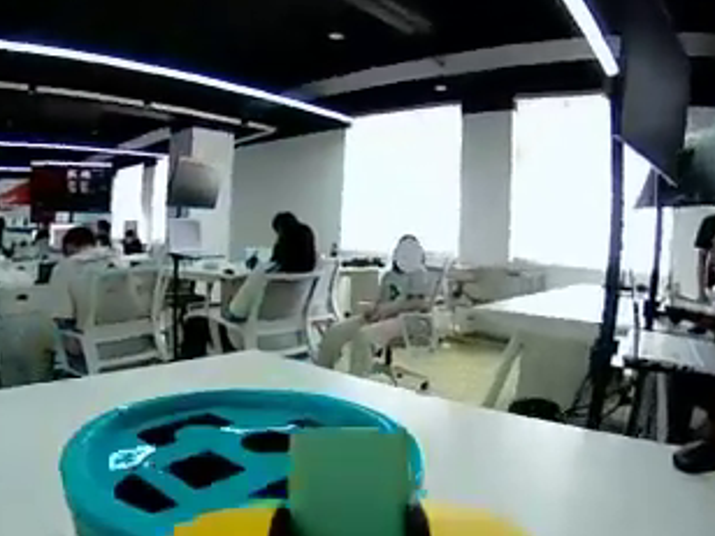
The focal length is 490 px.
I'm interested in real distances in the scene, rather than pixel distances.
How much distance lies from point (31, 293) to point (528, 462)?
282.8 centimetres

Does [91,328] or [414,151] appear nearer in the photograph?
[91,328]

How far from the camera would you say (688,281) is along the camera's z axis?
373.8 centimetres

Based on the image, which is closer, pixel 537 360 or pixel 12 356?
pixel 12 356

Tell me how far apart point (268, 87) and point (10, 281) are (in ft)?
11.01

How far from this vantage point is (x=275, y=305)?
258.7 cm

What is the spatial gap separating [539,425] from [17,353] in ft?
9.11

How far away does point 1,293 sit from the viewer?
2305mm

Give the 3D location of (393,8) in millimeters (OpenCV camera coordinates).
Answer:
(297, -2043, 3449)

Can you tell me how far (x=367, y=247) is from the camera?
573.0 centimetres

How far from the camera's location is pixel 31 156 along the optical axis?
17.377ft

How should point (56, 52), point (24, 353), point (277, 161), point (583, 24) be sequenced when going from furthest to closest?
point (277, 161) → point (56, 52) → point (583, 24) → point (24, 353)

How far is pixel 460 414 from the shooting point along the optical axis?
2.777 ft

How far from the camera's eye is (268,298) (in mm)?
2551

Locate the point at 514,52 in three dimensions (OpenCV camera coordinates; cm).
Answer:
(142.0, -195.2, 395.0)

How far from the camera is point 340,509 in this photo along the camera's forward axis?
10.9 centimetres

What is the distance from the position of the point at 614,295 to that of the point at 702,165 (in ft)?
2.78

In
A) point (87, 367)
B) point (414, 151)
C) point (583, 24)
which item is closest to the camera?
point (87, 367)

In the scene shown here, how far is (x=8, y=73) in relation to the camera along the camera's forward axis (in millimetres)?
3696

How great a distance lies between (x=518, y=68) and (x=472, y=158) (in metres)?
1.12

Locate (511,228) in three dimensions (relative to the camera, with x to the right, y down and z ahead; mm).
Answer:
(1581, -412, 4828)

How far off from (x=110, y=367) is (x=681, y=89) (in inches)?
103.40
